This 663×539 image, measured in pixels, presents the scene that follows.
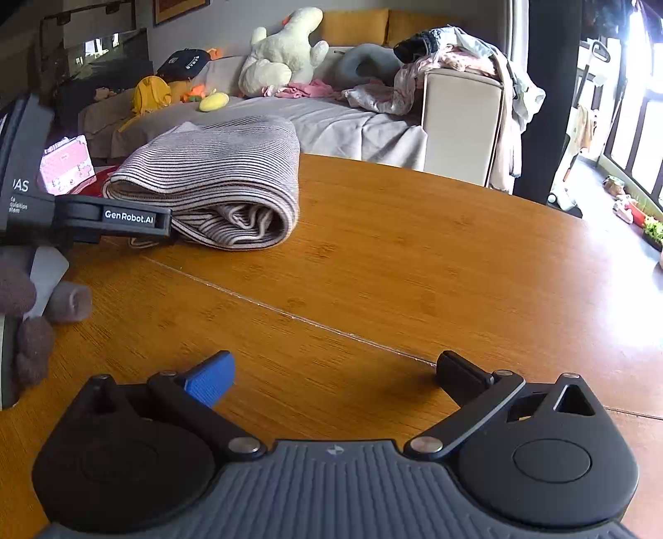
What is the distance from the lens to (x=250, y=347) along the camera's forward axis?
16.4 centimetres

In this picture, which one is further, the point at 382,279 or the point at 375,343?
the point at 382,279

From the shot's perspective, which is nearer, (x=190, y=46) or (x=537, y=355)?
(x=537, y=355)

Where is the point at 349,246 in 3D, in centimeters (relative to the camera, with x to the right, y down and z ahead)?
(1.0, -2.7, 23.4)

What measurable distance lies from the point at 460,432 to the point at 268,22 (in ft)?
7.160

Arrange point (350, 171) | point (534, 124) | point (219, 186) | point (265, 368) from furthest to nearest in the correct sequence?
point (534, 124)
point (350, 171)
point (219, 186)
point (265, 368)

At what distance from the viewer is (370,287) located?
7.88 inches

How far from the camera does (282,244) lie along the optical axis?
0.238m

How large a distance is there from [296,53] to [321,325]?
158.1 centimetres

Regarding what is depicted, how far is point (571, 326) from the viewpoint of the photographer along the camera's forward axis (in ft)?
0.556

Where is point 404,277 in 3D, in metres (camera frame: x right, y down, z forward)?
(0.047, -0.003, 0.208)

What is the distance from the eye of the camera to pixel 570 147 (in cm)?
121.1

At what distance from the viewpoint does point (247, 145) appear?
0.239 metres

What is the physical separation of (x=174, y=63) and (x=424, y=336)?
2286 mm

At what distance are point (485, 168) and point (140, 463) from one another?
39.69 inches

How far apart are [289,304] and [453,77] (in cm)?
87.3

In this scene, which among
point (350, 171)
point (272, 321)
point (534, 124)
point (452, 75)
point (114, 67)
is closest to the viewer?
point (272, 321)

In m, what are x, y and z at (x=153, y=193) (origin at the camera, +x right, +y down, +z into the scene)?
(-0.140, -0.068, 0.201)

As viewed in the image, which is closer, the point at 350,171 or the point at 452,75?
the point at 350,171

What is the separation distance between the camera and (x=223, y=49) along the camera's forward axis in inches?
63.16

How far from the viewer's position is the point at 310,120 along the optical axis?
3.187 ft

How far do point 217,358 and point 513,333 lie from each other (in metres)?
0.167

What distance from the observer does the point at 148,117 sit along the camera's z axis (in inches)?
52.03
